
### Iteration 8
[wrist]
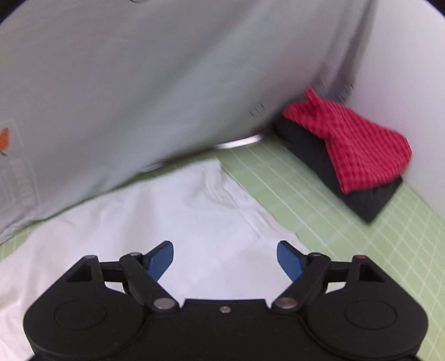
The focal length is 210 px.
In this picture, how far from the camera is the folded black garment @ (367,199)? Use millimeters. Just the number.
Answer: 275
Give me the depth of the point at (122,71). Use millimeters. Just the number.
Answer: 188
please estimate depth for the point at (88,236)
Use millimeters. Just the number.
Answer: 237

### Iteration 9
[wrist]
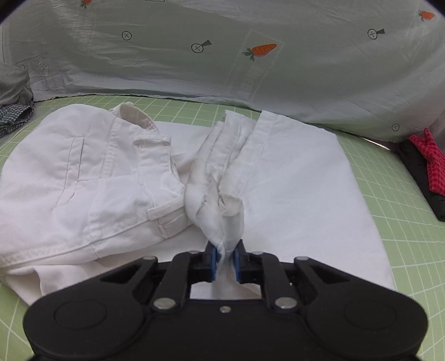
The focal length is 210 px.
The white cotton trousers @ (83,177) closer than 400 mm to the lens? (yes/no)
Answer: Yes
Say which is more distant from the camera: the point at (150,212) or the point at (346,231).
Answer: point at (346,231)
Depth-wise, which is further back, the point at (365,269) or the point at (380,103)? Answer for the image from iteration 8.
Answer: point at (380,103)
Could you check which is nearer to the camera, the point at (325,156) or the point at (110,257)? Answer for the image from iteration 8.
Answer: point at (110,257)
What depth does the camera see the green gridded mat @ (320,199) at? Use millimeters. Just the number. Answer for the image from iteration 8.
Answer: 318
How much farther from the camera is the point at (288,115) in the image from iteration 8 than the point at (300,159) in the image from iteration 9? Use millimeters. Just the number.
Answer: 63
